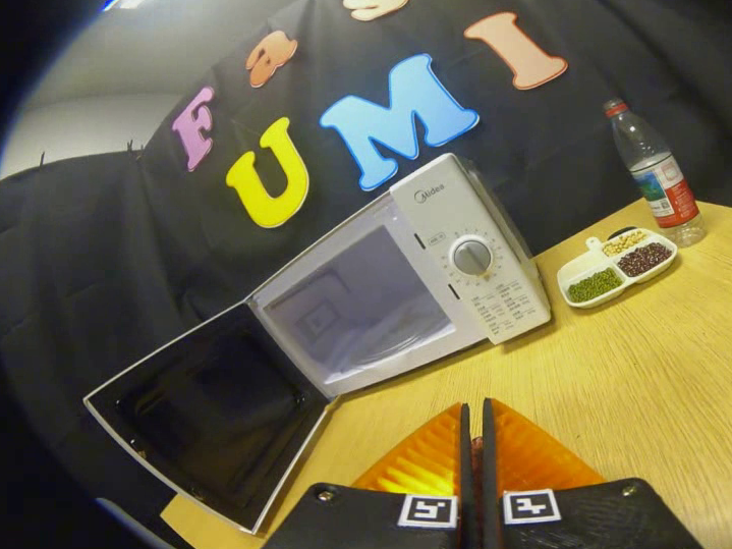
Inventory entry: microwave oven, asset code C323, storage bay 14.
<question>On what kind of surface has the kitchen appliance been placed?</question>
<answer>It has been placed on a light wood-grain table.</answer>
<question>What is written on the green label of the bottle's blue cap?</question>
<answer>The bottle's cap is red, not blue.</answer>
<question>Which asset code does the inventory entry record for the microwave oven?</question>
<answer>The inventory entry records the asset code C323.</answer>
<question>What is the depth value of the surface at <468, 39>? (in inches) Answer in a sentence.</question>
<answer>The surface at <468, 39> sits about 25.1 inches away.</answer>
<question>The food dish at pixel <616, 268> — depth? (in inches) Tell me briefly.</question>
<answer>12.1 inches.</answer>
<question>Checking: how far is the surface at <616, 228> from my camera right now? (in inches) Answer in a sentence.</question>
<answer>That's 17.0 inches.</answer>
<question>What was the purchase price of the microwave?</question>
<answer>The photo cannot show its price.</answer>
